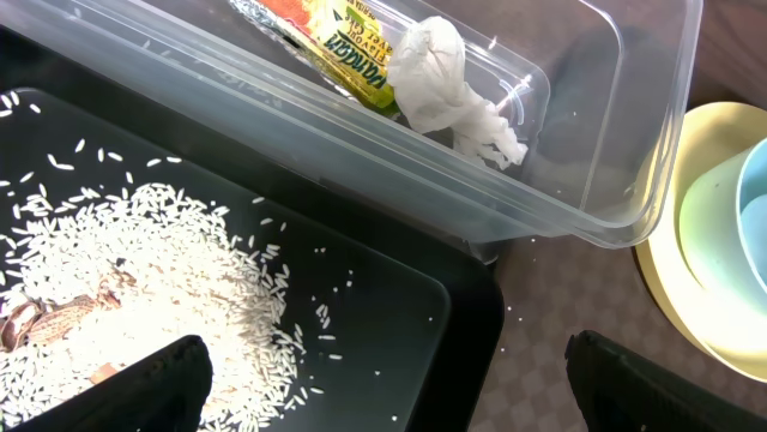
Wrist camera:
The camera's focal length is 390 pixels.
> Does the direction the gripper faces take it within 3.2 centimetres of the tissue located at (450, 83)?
no
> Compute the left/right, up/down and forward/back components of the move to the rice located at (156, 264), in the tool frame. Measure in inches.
left: 4.3 inches; down: 1.2 inches; forward: 3.4 inches
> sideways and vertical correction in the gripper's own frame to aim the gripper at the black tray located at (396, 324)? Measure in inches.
right: 0.2 inches; down: 2.8 inches
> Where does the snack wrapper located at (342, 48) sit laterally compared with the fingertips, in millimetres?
left: 24 millimetres
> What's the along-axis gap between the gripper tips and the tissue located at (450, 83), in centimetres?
roughly 12.4 centimetres
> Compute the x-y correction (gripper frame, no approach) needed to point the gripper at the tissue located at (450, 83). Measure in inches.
right: 1.2 inches; up: 1.9 inches
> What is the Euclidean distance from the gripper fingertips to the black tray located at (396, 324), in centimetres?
roughly 11.6 centimetres
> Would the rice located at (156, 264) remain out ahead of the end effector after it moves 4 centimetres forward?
yes
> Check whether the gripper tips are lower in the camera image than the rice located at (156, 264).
yes
